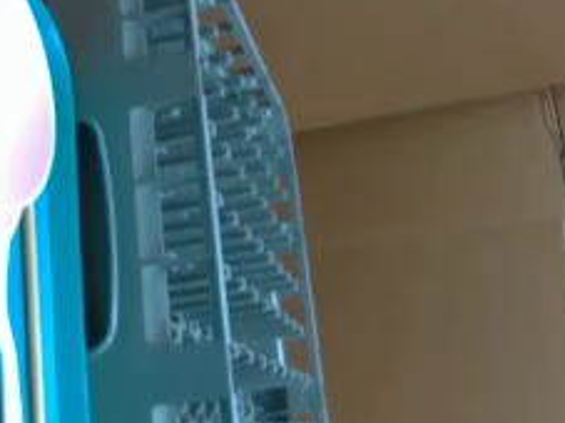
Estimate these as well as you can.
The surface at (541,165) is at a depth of 119.5 cm.
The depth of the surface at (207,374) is 47.1 cm.
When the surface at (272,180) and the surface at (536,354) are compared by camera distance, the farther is the surface at (536,354).
